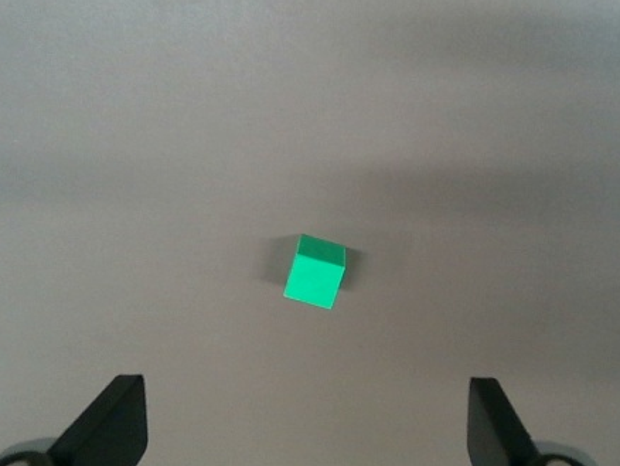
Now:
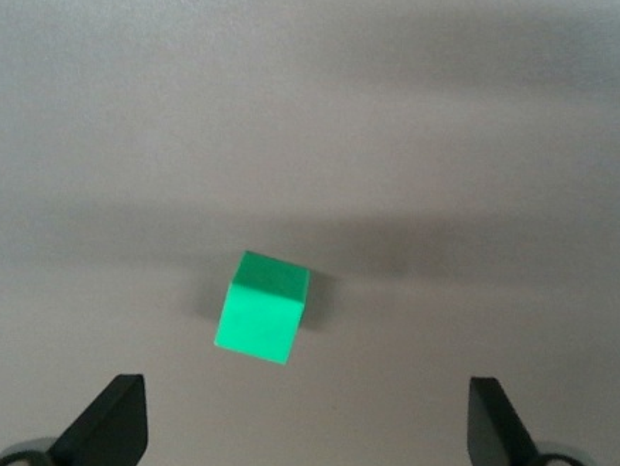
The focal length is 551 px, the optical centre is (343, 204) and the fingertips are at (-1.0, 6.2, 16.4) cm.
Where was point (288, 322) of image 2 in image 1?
[332, 279]
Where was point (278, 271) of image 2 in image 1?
[325, 246]
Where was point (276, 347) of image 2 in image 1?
[324, 296]
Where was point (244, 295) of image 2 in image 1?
[306, 261]
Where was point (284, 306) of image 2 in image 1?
[330, 268]
